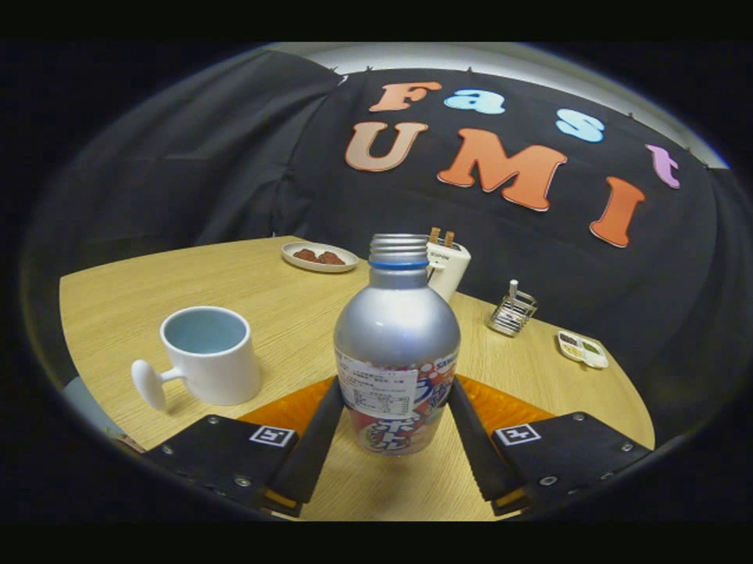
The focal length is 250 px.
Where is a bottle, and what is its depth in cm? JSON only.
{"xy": [397, 344], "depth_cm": 10.6}
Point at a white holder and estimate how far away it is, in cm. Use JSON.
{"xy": [449, 267], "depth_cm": 51.5}
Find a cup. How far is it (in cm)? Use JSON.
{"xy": [212, 365], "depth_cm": 13.8}
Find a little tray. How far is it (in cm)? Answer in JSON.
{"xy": [583, 349], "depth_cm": 46.6}
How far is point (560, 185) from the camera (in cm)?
57.4
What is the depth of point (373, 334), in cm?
10.9
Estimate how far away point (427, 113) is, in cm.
69.2
